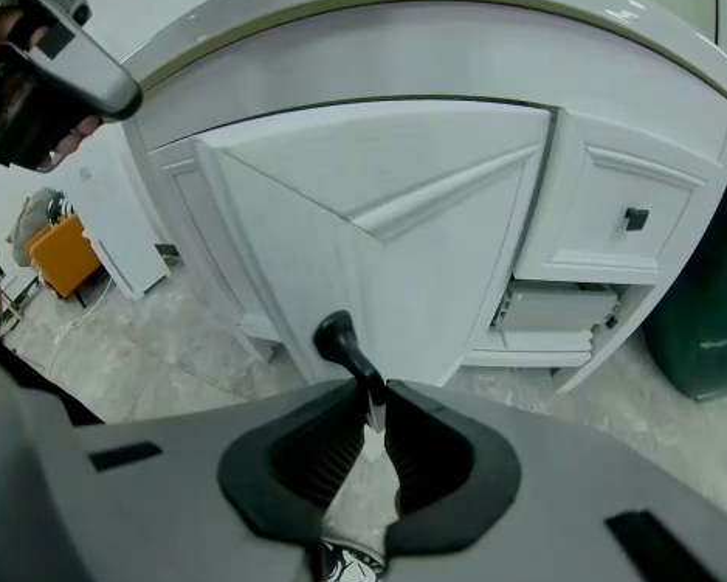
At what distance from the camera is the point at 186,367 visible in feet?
2.434

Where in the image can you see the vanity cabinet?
[347,48]

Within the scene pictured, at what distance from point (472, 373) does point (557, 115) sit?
64.8cm

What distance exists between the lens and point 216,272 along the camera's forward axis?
454mm

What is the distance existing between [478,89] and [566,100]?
3.68 inches

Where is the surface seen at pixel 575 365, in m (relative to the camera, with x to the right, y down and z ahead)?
(0.510, 0.194, 0.438)

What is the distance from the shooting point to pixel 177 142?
0.261 m

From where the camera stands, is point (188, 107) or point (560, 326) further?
point (560, 326)

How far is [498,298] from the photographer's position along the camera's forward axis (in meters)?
0.351

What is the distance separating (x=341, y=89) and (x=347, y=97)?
0.41 inches

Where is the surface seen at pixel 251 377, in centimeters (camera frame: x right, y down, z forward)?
(-35.7, 28.0, 70.4)

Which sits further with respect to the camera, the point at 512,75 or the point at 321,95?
the point at 321,95

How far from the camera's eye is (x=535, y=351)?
440 millimetres

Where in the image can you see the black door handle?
(341, 343)

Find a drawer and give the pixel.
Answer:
[636, 214]

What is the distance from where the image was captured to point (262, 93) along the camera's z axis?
0.204 meters

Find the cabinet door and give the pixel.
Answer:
(394, 228)

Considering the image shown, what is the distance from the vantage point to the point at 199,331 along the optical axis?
847 mm

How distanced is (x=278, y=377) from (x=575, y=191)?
806 millimetres

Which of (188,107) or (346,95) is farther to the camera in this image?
(188,107)

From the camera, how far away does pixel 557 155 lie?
0.171 m
